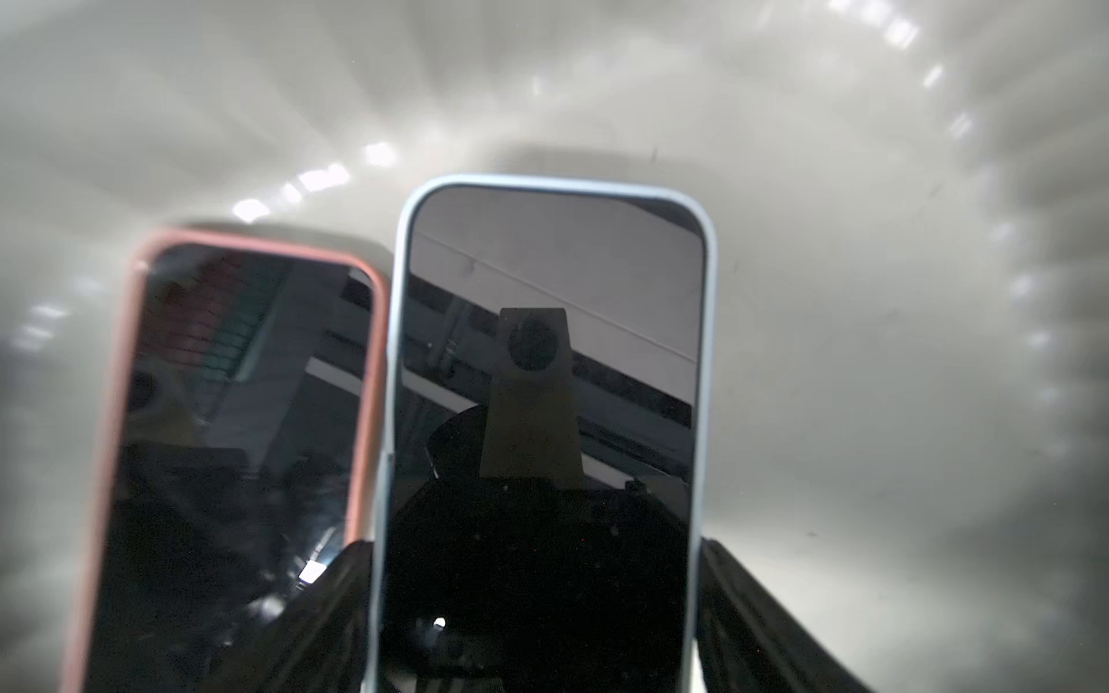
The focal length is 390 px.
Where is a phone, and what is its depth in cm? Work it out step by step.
Location: (579, 499)
Opposite edges: (383, 429), (705, 448)
Span in pixels = sqrt((705 - 383)^2 + (448 - 429)^2) = 323 px
True span: about 7.0 cm
Distance = focal length * true span / span in pixels = 390 * 7.0 / 323 = 8.5 cm
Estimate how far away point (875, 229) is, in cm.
12.2
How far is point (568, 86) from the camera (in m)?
0.11
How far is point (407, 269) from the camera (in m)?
0.09
